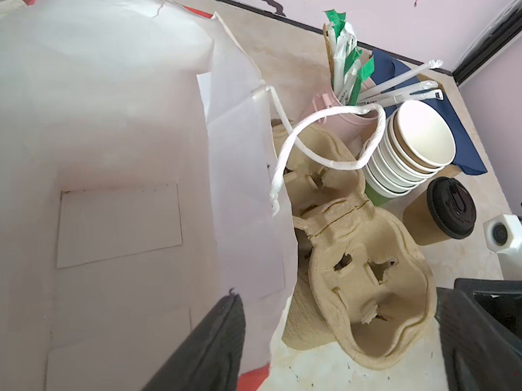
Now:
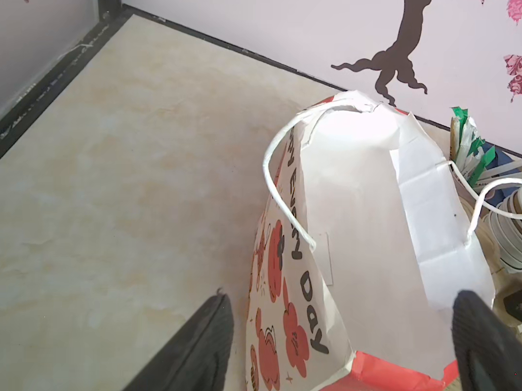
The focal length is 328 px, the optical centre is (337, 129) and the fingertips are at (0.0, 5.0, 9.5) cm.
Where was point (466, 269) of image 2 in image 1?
[268, 247]
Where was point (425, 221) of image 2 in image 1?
[231, 176]
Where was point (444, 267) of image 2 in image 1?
[244, 247]
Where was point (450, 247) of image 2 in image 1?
[256, 216]
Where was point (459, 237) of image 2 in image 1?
[267, 198]
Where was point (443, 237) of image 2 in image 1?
[250, 199]
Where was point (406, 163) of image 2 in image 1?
[218, 92]
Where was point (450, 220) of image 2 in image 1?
[261, 174]
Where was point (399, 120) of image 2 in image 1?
[210, 30]
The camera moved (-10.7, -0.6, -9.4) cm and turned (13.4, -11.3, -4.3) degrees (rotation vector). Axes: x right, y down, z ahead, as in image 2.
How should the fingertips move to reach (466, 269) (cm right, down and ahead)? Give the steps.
Same point in image 1: (268, 247)
Lens distortion: small
Corrected for the turn = (268, 247) rotated by (-13.4, 11.3, 4.3) degrees = (317, 335)
Shift in x = 317 - 466 = -149 px
Pixels from centre = 317 - 337 = -20 px
Depth = (focal length * move right - pixels from centre * move ahead) / shift = (328 * (-10.7) - (-20) * (-9.4)) / (-149) = (-3509.6 - 188) / (-149) = -3697.6 / (-149) = 24.8 cm
Right of the camera ~ 9.7 cm
Down from the camera ~ 9.9 cm
From the fingertips = (right, down, depth) - fingertips = (9.7, 9.9, 24.8) - (0.0, 5.0, 9.5) = (9.7, 4.9, 15.3) cm
Between the fingers? no
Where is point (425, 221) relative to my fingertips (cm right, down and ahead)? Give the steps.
Same point in image 1: (231, 176)
Lens distortion: small
Corrected for the turn = (231, 176) rotated by (-13.4, 11.3, 4.3) degrees = (289, 249)
Shift in x = 289 - 425 = -136 px
Pixels from centre = 289 - 337 = -48 px
Depth = (focal length * move right - pixels from centre * move ahead) / shift = (328 * (-10.7) - (-48) * (-9.4)) / (-136) = (-3509.6 - 451.2) / (-136) = -3960.8 / (-136) = 29.1 cm
Right of the camera ~ 7.8 cm
Down from the camera ~ 7.6 cm
From the fingertips = (right, down, depth) - fingertips = (7.8, 7.6, 29.1) - (0.0, 5.0, 9.5) = (7.8, 2.6, 19.6) cm
Between the fingers? no
